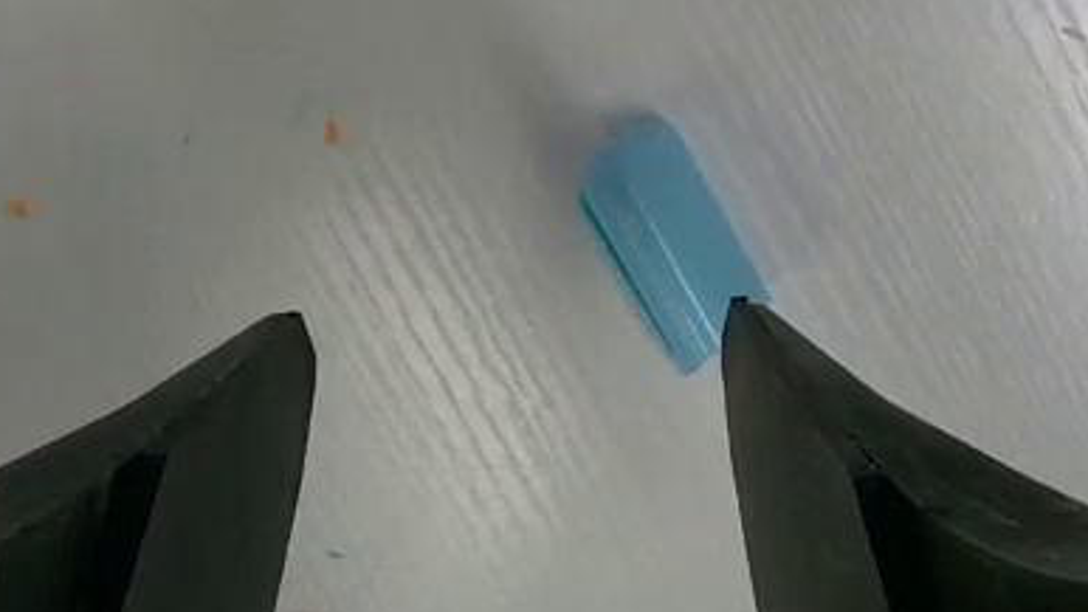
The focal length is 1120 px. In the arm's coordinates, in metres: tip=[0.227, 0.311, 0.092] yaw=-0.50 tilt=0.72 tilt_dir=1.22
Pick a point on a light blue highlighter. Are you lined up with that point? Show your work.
Light blue highlighter: pixel (666, 232)
Spot straight below the gripper: (574, 230)
Error right in the picture: about 0.018 m
Error up in the picture: about 0.002 m
Picture right, in the arm's axes = (cos(yaw), sin(yaw)) = (cos(-0.50), sin(-0.50)) = (0.878, -0.479)
Picture up, in the arm's axes = (-sin(yaw), cos(yaw)) = (0.479, 0.878)
Move = error right * picture right + error up * picture up = 0.018 * (0.878, -0.479) + 0.002 * (0.479, 0.878) = (0.017, -0.007) m
Goal = tip + move = (0.227, 0.311) + (0.017, -0.007) = (0.244, 0.304) m
Distance to move = sqrt(0.017^2 + (-0.007)^2) = 0.018 m
Lined up (within 0.02 m)? 0.018 < 0.02, so yes
